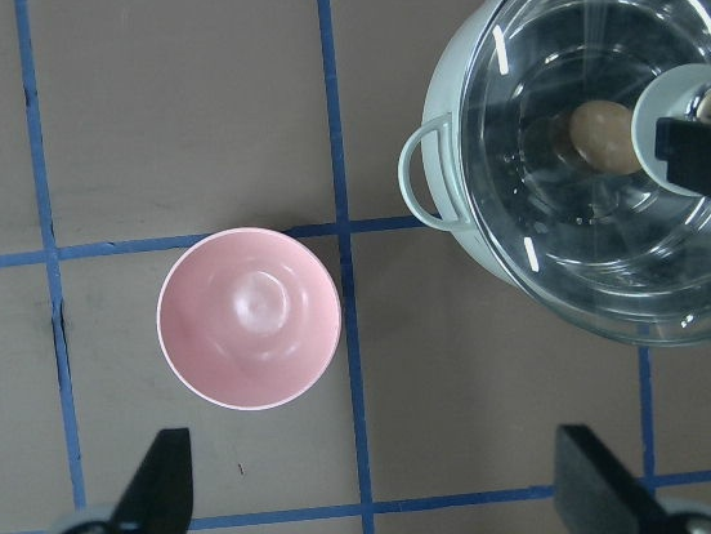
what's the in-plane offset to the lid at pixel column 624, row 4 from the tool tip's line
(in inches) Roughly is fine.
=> 8 in to the right; 7 in up
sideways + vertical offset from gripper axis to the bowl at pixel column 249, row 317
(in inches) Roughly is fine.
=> 3 in to the left; 2 in down
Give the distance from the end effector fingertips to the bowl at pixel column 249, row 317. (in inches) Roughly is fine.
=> 13 in
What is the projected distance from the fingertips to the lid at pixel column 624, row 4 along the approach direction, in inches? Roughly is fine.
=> 10 in
